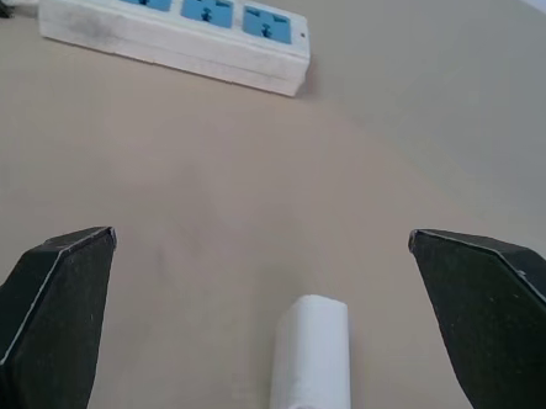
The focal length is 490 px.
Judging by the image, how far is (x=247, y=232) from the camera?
25.7cm

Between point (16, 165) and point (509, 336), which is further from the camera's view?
point (16, 165)

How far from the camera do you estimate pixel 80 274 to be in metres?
0.078

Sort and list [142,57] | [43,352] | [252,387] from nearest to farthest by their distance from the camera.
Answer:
[43,352] → [252,387] → [142,57]

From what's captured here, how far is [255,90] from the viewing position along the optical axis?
332mm

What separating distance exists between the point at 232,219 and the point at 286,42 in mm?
133

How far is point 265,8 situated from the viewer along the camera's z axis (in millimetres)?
334

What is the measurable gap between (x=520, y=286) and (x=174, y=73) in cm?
27.9

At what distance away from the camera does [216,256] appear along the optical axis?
0.789 feet

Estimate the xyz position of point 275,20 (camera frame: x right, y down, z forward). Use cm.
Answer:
(0.2, -12.7, 33.3)

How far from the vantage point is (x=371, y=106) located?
366 mm

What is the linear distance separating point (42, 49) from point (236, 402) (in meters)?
0.232

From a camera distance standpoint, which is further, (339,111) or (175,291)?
(339,111)

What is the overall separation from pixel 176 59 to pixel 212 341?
0.185m

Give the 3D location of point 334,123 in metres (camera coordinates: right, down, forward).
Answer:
(0.042, -0.056, 0.339)

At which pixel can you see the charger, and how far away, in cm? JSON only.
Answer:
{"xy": [312, 367], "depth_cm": 19.4}

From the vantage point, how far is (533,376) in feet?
0.232

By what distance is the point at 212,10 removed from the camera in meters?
0.310
